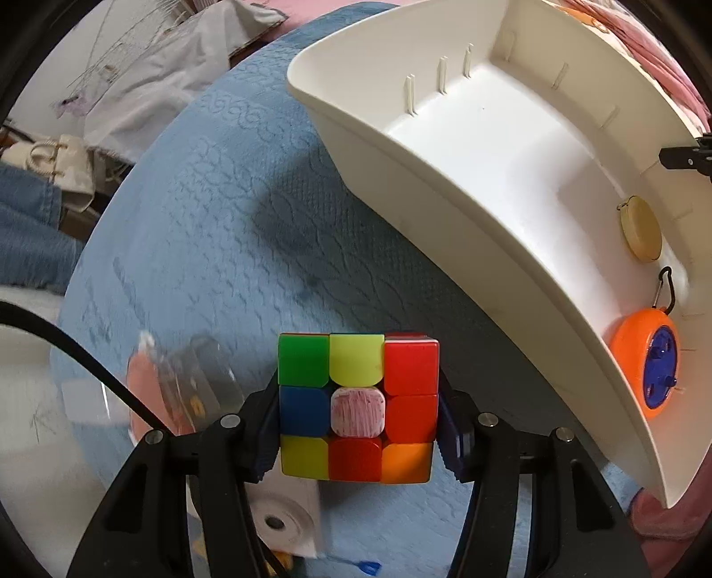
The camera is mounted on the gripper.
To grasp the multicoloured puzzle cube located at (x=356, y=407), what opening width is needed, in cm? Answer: about 1.8 cm
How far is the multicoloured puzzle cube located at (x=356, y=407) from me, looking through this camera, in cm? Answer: about 8.5 cm
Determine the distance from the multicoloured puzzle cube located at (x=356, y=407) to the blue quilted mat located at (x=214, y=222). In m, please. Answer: about 0.155 m
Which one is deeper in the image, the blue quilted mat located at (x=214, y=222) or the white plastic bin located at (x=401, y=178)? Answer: the blue quilted mat
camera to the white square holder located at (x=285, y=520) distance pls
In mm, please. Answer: about 116 mm
